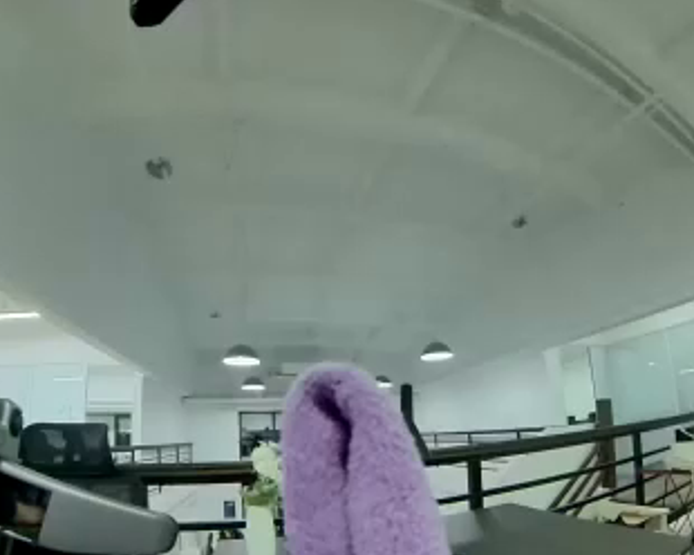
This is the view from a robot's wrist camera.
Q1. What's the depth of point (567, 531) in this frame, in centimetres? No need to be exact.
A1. 70 centimetres from the camera.

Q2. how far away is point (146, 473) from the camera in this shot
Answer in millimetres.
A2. Around 972 millimetres.

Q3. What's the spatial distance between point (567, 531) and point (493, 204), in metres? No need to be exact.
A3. Estimated: 3.62 metres.

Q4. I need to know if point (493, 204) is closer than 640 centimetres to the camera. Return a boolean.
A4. true

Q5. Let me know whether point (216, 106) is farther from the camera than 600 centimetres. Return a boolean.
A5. false

